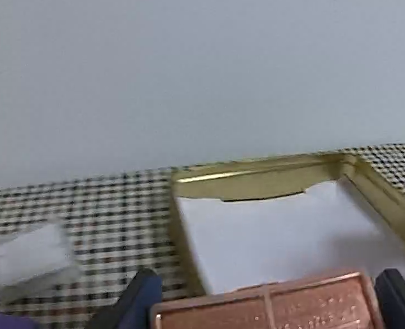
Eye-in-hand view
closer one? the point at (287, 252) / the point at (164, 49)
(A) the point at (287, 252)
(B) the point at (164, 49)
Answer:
(A) the point at (287, 252)
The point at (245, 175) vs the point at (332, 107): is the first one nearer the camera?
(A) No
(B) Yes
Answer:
(B) Yes
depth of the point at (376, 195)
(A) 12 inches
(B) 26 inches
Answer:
(A) 12 inches
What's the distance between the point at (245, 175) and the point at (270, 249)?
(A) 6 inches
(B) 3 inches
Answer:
(B) 3 inches
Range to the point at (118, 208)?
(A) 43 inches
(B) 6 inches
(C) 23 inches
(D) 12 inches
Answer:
(D) 12 inches
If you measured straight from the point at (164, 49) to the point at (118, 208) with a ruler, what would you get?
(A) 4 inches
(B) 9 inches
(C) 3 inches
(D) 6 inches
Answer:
(D) 6 inches
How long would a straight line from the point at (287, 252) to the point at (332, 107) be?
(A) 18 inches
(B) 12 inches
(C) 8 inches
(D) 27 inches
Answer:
(C) 8 inches
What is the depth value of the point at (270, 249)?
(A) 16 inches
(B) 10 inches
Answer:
(B) 10 inches
